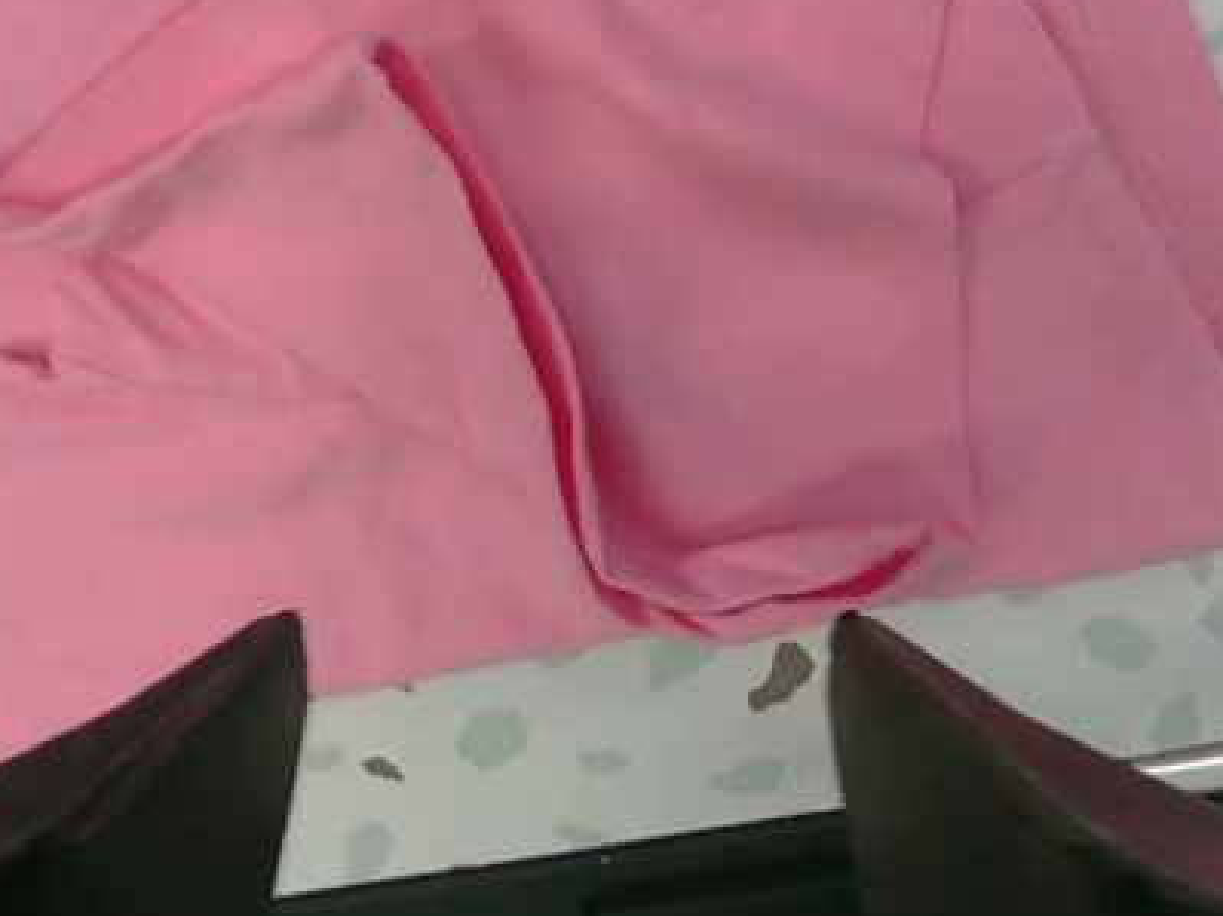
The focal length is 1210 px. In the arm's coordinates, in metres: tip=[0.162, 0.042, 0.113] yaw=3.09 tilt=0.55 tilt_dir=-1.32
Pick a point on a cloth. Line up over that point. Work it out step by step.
Cloth: at (467, 197)
Going straight down, the gripper lands at: (663, 404)
Error right in the image ≈ -0.039 m
Error up in the image ≈ 0.041 m
Image right, in the arm's axes = (cos(yaw), sin(yaw)) = (cos(3.09), sin(3.09)) = (-0.999, 0.052)
Image up, in the arm's axes = (-sin(yaw), cos(yaw)) = (-0.052, -0.999)
Move = error right · image right + error up · image up = -0.039 · (-0.999, 0.052) + 0.041 · (-0.052, -0.999) = (0.037, -0.043) m
Goal = tip + move = (0.162, 0.042) + (0.037, -0.043) = (0.199, -0.001) m
Length of the move = √(0.037² + (-0.043)²) = 0.057 m
Lined up before the move (within 0.02 m)? 0.057 ≥ 0.02, so no
